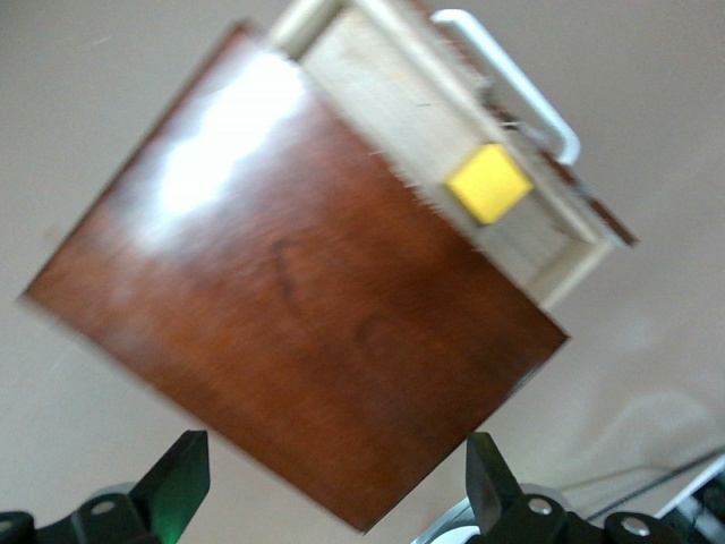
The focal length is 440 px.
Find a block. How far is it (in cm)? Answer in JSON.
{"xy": [487, 183], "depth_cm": 38.5}
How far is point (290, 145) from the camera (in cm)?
30.5
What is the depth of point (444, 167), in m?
0.403
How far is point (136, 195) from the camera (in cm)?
30.6
